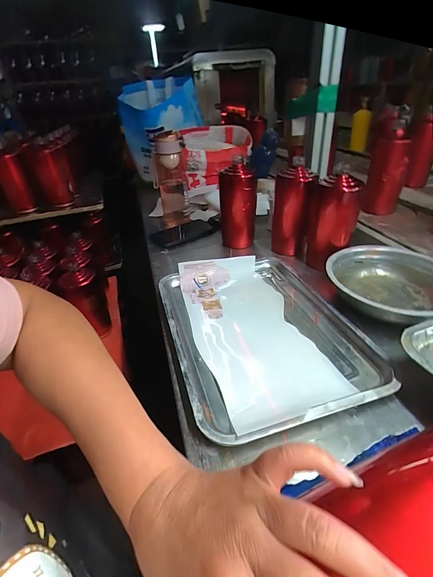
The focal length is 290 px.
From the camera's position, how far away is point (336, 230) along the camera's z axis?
0.600m

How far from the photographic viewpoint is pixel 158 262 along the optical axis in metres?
0.648

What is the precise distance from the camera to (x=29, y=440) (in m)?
0.296

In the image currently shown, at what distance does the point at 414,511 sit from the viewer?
0.165 meters

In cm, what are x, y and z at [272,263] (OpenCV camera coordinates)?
(11.5, -5.1, 60.1)

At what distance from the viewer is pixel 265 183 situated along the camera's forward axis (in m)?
0.996

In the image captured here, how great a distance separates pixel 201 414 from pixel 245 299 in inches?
9.70

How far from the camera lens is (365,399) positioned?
32.8 centimetres

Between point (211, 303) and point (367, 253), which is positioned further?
point (367, 253)

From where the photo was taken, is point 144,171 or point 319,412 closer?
point 319,412

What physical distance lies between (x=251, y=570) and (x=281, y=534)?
2.0 cm

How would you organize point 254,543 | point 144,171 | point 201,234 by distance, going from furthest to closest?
1. point 144,171
2. point 201,234
3. point 254,543

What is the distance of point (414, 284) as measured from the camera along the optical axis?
516mm

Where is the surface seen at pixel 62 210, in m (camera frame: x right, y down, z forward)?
(-0.485, -0.247, 0.925)

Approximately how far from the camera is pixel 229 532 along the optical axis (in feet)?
0.502

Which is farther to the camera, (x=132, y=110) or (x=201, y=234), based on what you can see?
(x=132, y=110)

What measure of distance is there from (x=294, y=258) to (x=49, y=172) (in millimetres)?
799

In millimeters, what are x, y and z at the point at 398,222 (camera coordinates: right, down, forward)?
(462, -169, 746)

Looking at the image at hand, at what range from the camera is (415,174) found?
94.9cm

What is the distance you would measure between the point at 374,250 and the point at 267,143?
0.623 m

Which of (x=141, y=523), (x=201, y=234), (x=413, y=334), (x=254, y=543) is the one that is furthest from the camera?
(x=201, y=234)

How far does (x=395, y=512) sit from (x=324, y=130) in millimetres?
662

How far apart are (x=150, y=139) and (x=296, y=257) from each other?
737 millimetres
